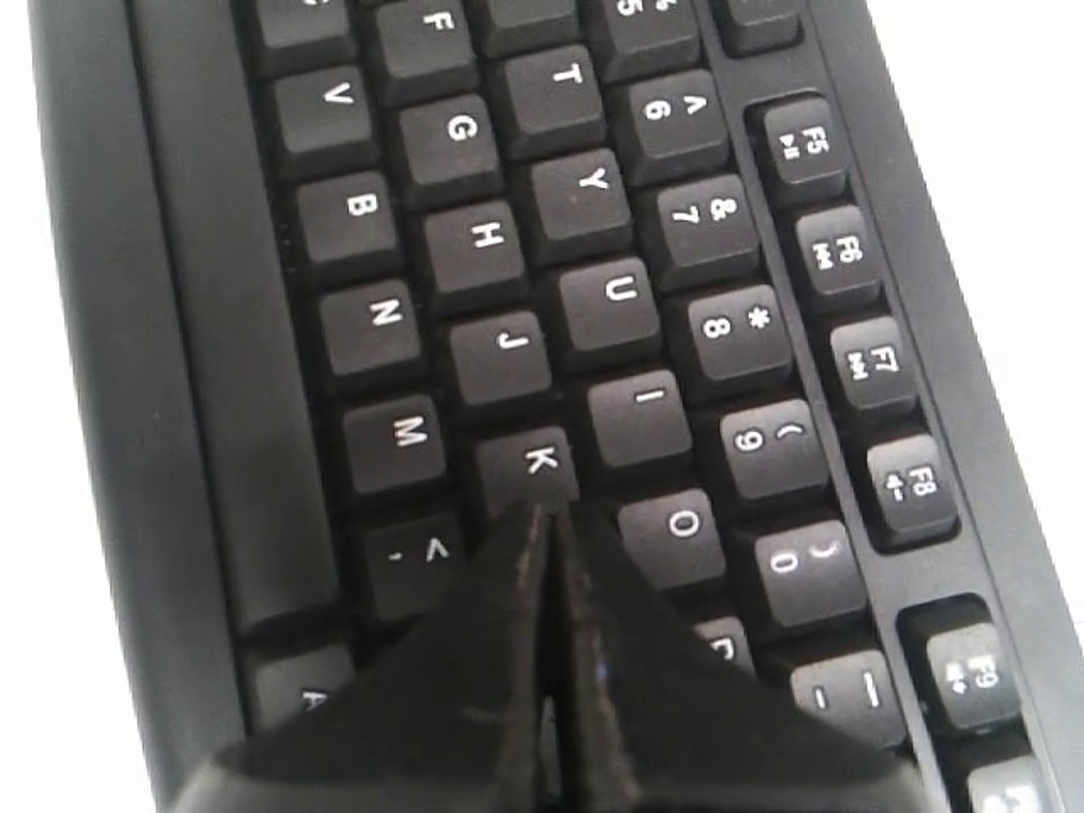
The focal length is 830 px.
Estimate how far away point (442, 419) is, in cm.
13.1
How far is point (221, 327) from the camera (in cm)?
13.3
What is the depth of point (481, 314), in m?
0.134
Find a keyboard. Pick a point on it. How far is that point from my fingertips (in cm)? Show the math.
Where the fingertips would meet: at (551, 606), depth ~ 12.0 cm
Keyboard: at (431, 263), depth ~ 13.4 cm
Forward = object depth - fingertip depth = 13.4 - 12.0 = 1.4 cm
Right of the fingertips ~ -1.9 cm
Down from the fingertips ~ -5.1 cm
Distance = sqrt(forward**2 + right**2 + down**2) = sqrt(1.4**2 + (-1.9)**2 + (-5.1)**2) = 5.6 cm
